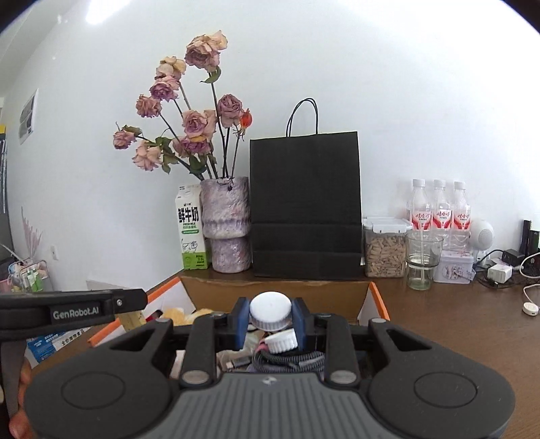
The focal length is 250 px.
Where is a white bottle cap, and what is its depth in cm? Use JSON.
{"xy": [271, 311], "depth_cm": 12.4}
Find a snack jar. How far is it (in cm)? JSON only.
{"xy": [385, 248], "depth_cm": 51.5}
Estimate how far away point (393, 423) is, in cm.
3.7
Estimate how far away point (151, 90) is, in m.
0.406
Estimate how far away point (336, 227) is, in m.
0.531
